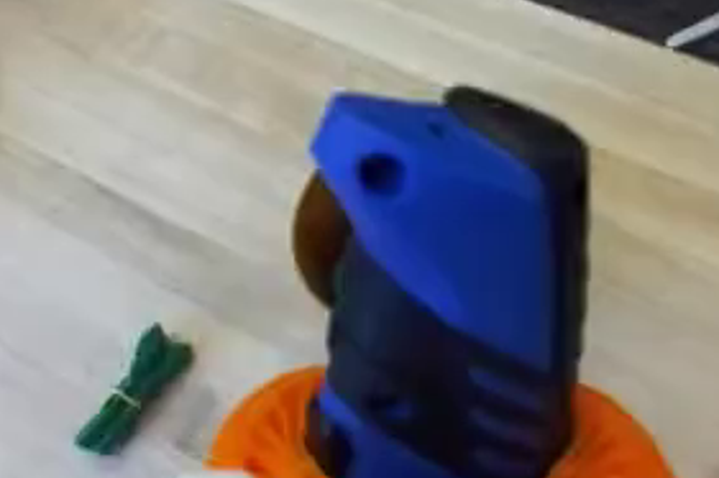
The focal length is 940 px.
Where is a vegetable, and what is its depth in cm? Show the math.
Pixel: (134, 389)
Endpoints: (100, 454), (173, 337)
Span in the image = √((173 − 100)² + (454 − 337)²) = 138 px
Physical span ≈ 9.3 cm
Depth = focal length × physical span / span in the image = 940 × 9.3 / 138 = 63.3 cm
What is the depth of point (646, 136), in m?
0.631
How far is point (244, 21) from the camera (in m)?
0.740
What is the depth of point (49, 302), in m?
0.699
